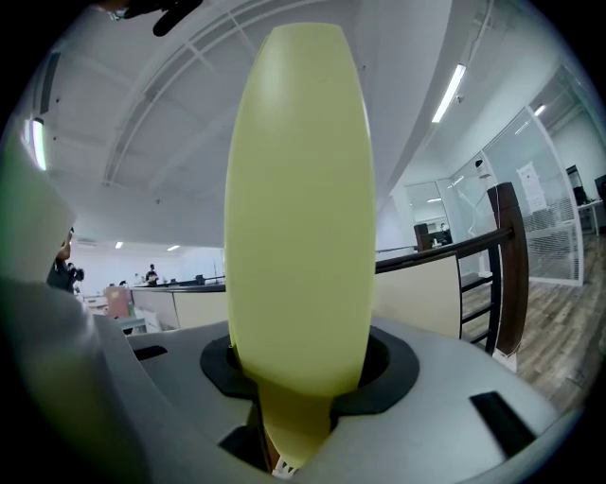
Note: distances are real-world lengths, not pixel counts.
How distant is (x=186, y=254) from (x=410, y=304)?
232.62 inches

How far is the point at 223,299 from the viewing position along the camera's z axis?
27.39 inches

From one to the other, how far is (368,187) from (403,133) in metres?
2.08

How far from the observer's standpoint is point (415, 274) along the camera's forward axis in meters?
0.49

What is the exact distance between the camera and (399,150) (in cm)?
154.7

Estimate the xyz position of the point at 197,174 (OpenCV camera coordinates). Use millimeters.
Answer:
(-2573, -1541, 2656)

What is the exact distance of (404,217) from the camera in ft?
8.62

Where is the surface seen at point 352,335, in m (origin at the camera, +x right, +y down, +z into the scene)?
(0.020, 0.042, 0.056)

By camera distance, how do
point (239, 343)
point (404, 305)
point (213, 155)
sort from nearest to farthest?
1. point (239, 343)
2. point (404, 305)
3. point (213, 155)

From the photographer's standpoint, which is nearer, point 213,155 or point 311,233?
point 311,233

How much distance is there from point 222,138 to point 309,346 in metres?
3.27

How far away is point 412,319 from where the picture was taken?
469 millimetres

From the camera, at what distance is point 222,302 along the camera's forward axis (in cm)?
69.9

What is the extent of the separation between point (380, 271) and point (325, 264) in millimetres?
569

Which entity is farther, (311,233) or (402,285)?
(402,285)

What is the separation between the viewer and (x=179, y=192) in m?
2.88

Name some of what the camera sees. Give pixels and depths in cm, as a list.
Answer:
- folder [298,228]: 5.4 cm

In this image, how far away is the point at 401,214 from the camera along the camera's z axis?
8.717 feet
